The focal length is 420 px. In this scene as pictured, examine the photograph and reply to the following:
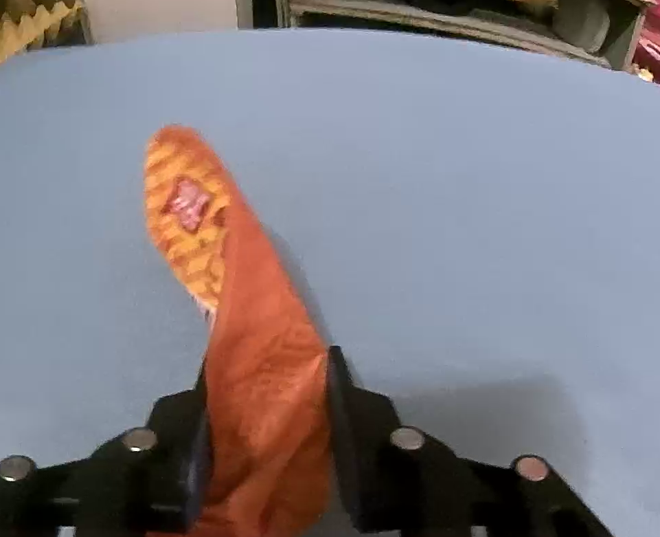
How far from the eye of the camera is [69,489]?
0.060 m

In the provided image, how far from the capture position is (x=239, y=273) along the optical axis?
10.5 centimetres

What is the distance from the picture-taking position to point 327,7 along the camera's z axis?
0.722 meters

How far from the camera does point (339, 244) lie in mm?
160

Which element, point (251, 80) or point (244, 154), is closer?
point (244, 154)

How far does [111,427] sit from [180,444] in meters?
0.055

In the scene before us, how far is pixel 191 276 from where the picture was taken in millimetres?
117

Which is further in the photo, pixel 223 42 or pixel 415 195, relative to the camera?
pixel 223 42

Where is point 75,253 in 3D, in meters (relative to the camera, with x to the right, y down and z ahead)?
(-0.103, -0.005, 0.151)

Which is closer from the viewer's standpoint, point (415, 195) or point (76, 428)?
point (76, 428)

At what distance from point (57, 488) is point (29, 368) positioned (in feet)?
0.271

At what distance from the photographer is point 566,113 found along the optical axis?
0.234 meters

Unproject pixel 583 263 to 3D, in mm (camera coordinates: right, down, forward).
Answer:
(112, -1, 162)

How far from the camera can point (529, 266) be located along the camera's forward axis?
0.523 feet

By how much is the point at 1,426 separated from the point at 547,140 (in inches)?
11.39

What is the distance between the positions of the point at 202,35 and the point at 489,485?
1.009ft

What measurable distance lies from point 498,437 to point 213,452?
0.087m

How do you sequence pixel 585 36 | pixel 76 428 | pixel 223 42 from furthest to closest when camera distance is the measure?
pixel 585 36, pixel 223 42, pixel 76 428

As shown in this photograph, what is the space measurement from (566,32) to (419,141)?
82.7 cm

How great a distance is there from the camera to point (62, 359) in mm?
124

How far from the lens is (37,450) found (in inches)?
4.09

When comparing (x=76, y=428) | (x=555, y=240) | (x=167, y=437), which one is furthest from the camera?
(x=555, y=240)

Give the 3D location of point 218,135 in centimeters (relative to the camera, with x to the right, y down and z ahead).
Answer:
(-5.4, -6.5, 19.6)
